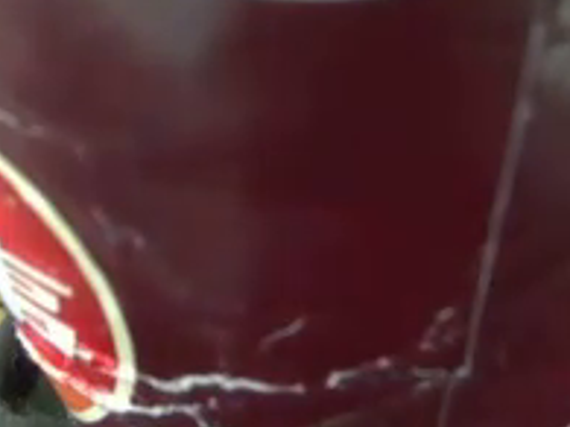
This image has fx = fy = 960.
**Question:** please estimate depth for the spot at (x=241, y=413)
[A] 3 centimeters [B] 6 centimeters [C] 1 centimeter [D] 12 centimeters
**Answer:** B

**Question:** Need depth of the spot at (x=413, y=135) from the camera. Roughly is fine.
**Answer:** 4 centimeters

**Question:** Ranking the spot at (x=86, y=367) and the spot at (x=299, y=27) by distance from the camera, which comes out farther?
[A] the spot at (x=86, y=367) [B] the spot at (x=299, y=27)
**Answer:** A

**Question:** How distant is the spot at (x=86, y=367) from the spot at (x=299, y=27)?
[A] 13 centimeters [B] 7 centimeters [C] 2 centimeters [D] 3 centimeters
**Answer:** D

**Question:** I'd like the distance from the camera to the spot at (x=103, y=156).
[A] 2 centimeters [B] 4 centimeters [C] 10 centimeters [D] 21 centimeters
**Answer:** B

